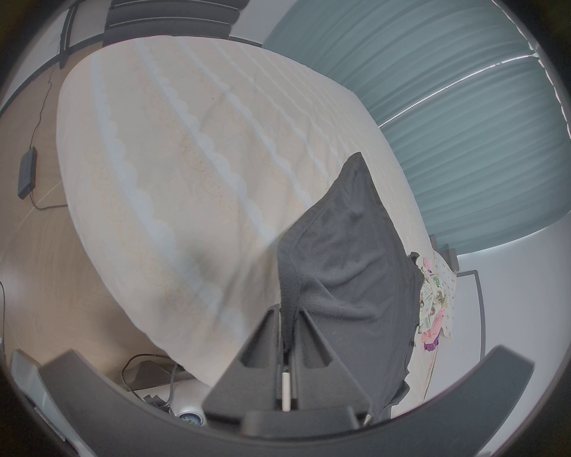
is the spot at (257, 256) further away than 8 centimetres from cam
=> Yes
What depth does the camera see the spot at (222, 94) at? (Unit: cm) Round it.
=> 16 centimetres
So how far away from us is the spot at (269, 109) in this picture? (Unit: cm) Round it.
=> 20 centimetres
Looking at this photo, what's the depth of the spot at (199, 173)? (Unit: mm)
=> 120 millimetres
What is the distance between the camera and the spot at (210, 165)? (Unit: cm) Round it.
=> 13 centimetres
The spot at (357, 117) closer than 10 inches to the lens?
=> No
